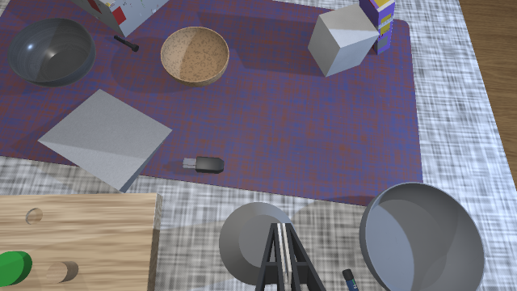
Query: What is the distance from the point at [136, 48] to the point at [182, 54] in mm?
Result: 63
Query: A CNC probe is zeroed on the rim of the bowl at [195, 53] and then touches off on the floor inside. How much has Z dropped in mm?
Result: 31
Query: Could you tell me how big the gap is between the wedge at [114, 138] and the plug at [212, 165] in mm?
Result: 37
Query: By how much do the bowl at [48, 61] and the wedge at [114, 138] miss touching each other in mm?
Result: 21
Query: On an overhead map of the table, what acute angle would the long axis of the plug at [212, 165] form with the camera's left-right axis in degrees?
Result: 3
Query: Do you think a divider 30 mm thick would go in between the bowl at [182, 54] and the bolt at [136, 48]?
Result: Yep.
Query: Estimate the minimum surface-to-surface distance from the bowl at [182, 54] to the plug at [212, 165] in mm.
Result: 89
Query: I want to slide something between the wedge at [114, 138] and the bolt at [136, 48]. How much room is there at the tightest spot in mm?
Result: 68
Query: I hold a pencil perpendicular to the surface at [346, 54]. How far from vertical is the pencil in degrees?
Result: 90
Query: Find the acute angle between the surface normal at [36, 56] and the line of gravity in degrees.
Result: 39
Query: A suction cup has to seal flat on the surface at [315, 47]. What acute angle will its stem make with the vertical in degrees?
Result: 90
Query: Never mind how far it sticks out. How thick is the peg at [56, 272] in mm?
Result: 17
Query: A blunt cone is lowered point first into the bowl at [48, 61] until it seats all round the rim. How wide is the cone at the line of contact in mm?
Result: 93
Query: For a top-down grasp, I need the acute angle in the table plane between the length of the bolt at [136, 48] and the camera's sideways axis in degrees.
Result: 31
